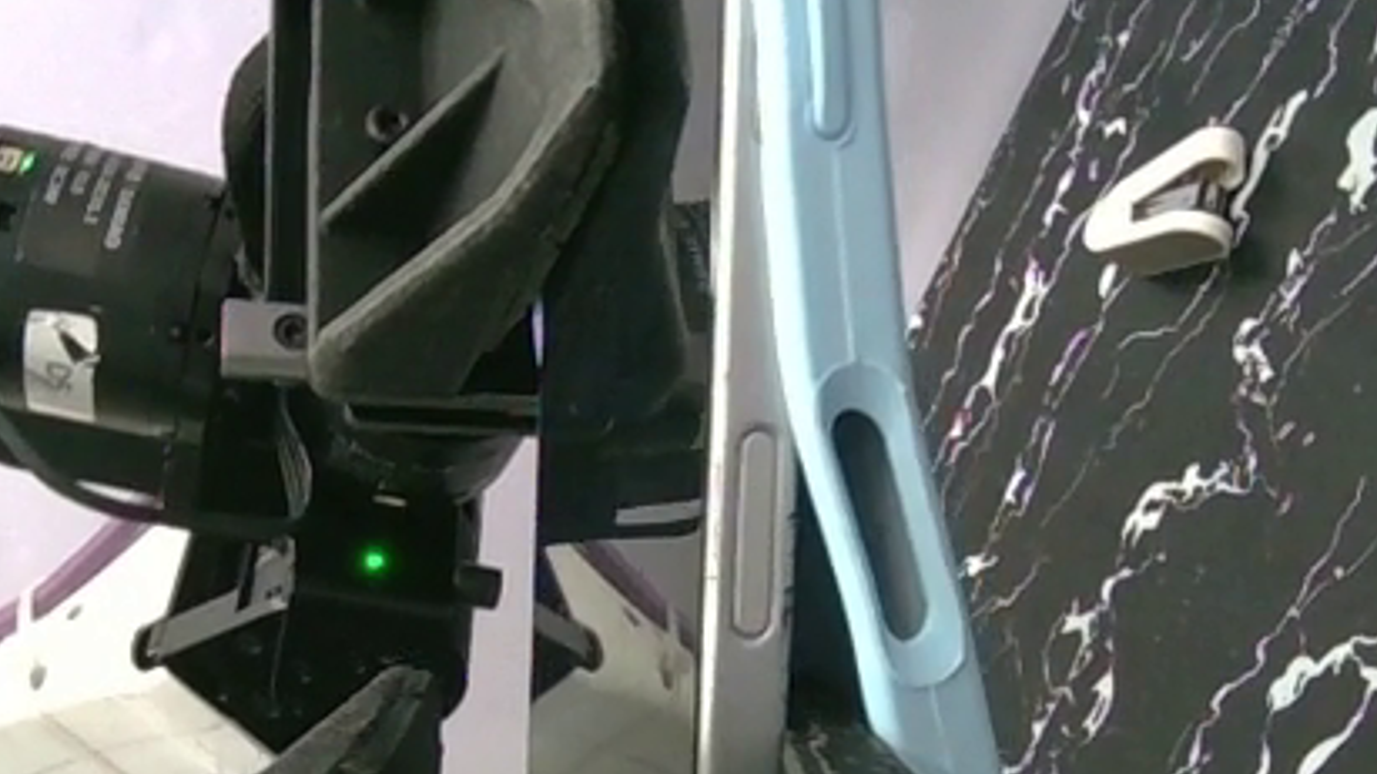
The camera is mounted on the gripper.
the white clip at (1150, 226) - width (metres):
0.06
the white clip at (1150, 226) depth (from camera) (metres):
0.56
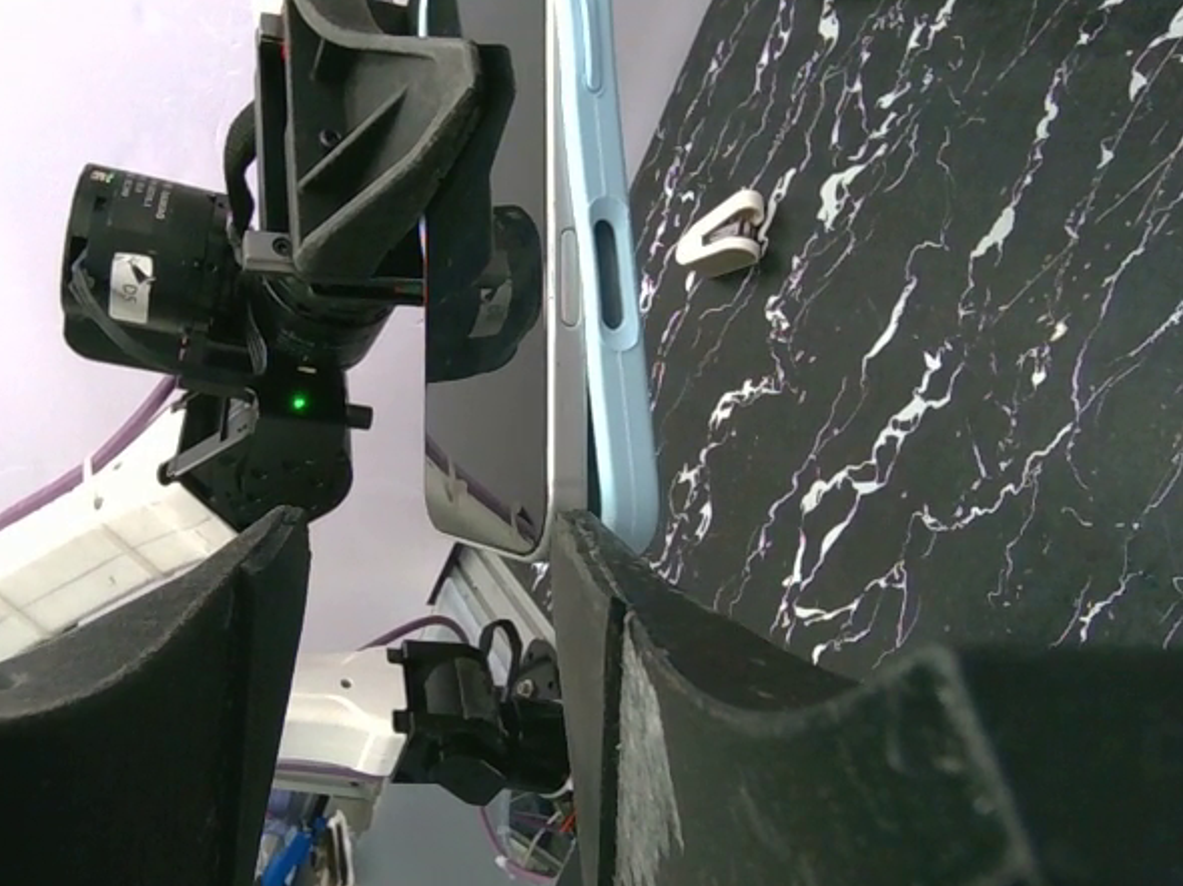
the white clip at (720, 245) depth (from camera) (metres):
0.59
